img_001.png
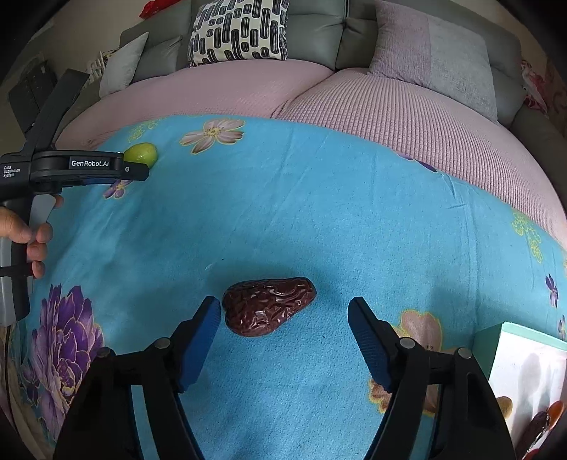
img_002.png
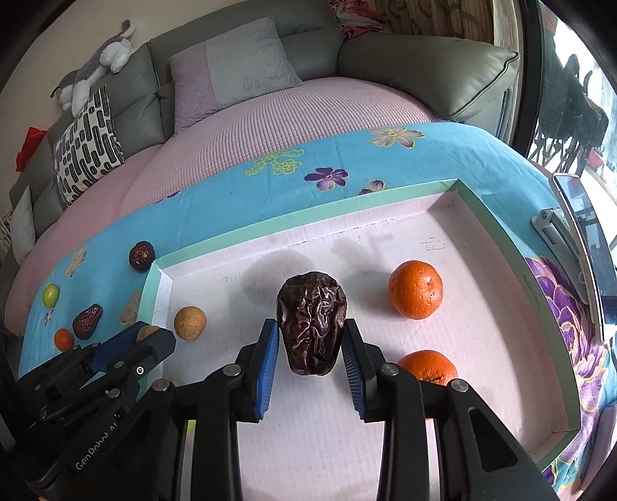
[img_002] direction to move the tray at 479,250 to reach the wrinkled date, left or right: left
